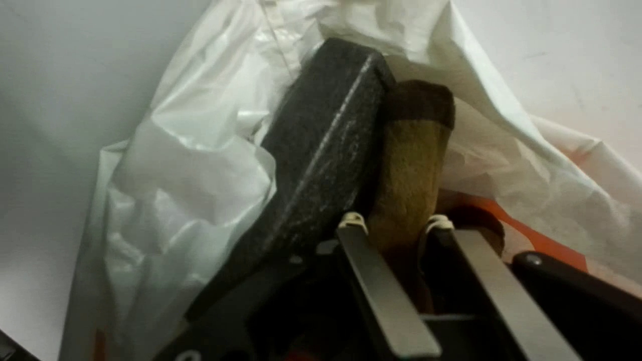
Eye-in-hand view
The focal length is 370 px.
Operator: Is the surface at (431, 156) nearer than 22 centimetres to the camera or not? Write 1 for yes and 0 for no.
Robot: 1
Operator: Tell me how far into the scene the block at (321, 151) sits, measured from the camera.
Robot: 13.7 centimetres
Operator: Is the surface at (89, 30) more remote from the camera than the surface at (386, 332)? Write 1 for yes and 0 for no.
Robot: 1
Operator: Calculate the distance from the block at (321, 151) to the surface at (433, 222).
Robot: 5.3 centimetres
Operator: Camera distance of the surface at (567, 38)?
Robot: 15.6 centimetres
